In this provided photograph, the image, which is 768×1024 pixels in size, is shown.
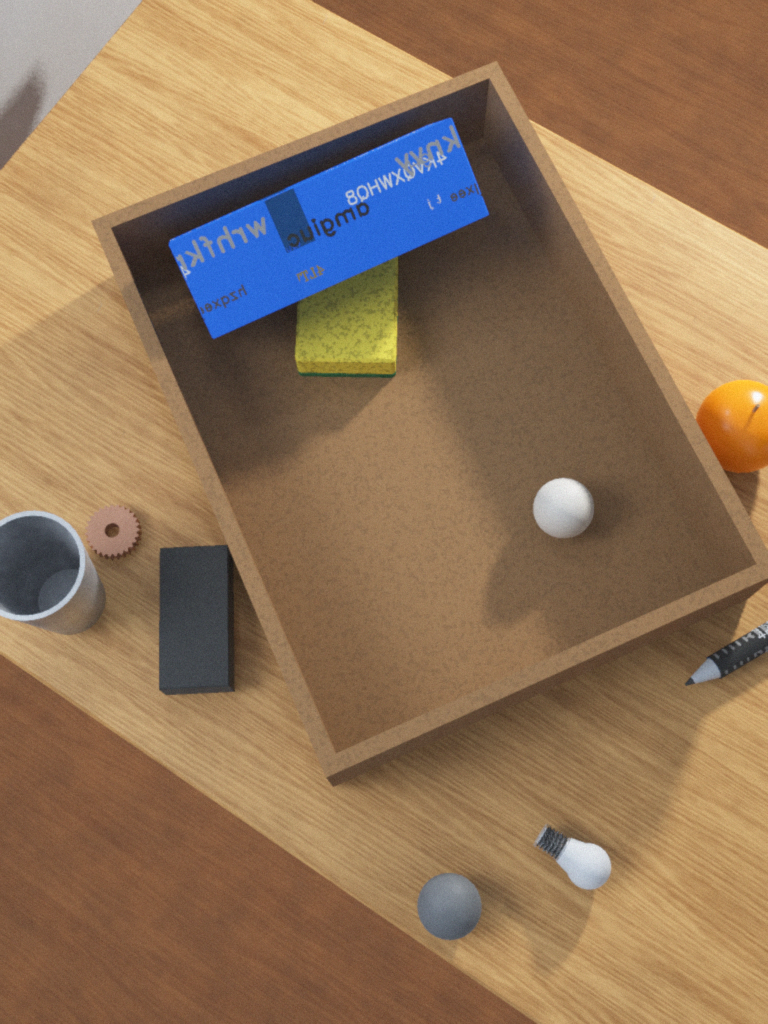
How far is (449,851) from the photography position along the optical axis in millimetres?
781

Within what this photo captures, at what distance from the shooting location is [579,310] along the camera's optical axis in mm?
876

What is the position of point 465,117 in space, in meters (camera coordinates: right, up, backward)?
(0.058, 0.283, -0.888)

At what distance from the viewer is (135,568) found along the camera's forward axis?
83.7cm

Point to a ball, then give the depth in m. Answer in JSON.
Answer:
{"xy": [563, 508], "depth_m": 0.801}

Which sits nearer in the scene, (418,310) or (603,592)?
(603,592)

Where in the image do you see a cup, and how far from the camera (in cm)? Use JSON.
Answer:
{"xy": [47, 574], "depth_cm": 82.7}

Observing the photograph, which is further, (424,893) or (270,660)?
(270,660)

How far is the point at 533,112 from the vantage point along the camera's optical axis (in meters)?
1.879

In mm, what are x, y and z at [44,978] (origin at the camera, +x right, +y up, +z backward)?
(-421, -578, -1537)

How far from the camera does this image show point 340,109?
93.7cm

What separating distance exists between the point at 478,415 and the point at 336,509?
0.119 meters

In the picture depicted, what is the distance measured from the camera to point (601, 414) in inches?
33.85

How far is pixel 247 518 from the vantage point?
2.765 feet

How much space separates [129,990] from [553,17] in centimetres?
153.0

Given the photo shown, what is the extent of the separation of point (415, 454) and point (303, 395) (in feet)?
0.294

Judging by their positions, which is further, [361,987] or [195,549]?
[361,987]

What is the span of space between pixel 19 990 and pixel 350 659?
97.3 cm

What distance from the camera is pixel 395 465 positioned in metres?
0.852
